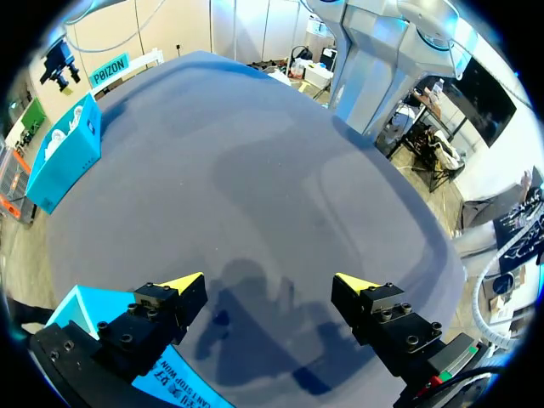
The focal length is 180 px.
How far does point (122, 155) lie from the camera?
336 mm

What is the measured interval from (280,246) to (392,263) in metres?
0.232

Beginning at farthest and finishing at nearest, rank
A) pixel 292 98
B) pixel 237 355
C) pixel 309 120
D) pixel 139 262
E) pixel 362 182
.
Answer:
1. pixel 292 98
2. pixel 309 120
3. pixel 362 182
4. pixel 139 262
5. pixel 237 355

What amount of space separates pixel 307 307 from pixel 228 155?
1.046 feet

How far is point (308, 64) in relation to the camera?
180.4 cm

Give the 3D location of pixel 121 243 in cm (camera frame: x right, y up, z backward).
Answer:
(-28.3, -6.7, -25.1)

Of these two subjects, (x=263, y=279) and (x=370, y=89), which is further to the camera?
(x=370, y=89)

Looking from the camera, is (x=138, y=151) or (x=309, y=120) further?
(x=309, y=120)

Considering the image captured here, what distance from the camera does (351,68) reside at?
0.520 meters

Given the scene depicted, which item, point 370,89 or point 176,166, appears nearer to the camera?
point 176,166

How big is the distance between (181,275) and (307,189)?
0.887 ft

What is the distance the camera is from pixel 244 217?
30.1cm

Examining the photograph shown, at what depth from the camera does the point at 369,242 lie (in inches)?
11.85

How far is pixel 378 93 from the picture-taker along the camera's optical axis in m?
0.538

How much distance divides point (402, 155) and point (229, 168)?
6.892ft

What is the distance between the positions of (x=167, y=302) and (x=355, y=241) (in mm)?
312

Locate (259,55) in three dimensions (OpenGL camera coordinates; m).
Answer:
(-0.156, 2.205, -1.902)

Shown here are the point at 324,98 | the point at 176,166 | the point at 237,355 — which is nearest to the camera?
the point at 237,355

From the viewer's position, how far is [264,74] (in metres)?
0.548

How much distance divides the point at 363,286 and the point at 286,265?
0.198m

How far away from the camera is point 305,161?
366 mm

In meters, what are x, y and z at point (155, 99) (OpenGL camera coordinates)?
(-0.402, 0.384, -0.449)

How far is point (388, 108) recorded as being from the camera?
573mm
